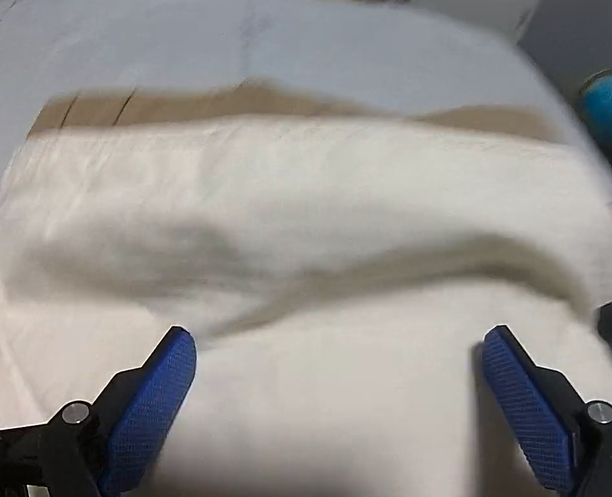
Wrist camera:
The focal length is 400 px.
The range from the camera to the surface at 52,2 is 0.560 meters.
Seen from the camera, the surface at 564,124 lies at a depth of 0.618 meters.
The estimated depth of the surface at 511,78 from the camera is 0.675 meters.
